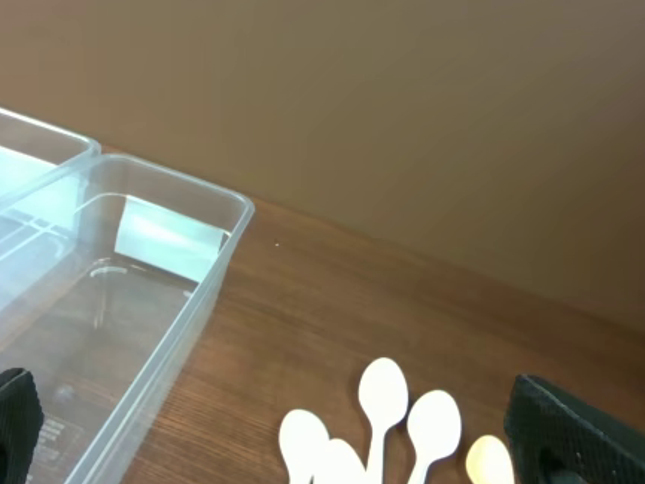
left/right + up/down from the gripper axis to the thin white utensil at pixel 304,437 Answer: Right 20 mm and down 192 mm.
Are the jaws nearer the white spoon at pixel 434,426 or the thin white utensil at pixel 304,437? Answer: The thin white utensil.
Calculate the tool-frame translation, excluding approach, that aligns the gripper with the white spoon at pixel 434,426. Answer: Right 116 mm and down 211 mm.
